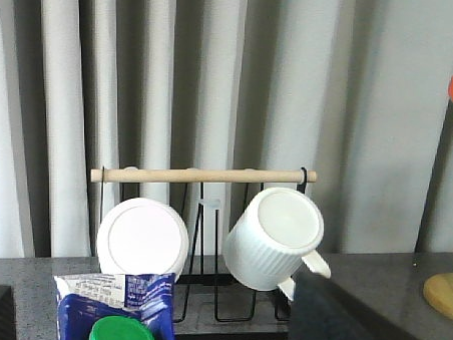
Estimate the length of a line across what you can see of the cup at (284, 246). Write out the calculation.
Physical span ≈ 11.3 cm
Endpoints: (256, 289), (314, 203)
Apparent span = √((314 - 256)² + (289 - 203)²) = 104 px
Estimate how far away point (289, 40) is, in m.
0.627
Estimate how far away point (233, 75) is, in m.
0.612
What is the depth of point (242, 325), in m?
0.560
